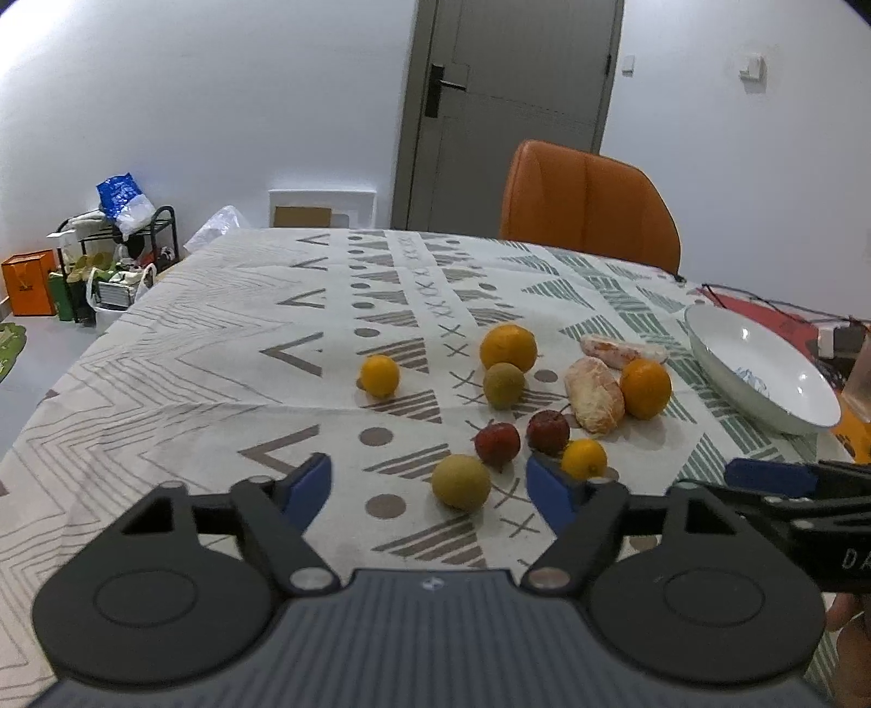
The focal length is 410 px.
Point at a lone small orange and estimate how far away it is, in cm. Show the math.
Position in the image: (379, 373)
Edges: (370, 395), (389, 357)
Apparent span = sqrt((389 - 370)^2 + (395 - 357)^2) = 42 px
Real span: about 2.6 cm
Distance = focal length * real span / apparent span = 410 * 2.6 / 42 = 25.4 cm
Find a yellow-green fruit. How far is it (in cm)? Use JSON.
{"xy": [460, 482], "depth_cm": 18.0}
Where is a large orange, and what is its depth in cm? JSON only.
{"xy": [508, 346], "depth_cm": 26.1}
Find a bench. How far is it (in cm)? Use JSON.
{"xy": [179, 348], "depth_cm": 25.2}
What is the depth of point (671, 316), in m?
0.424
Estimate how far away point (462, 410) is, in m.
0.249
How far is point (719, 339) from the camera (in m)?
0.367
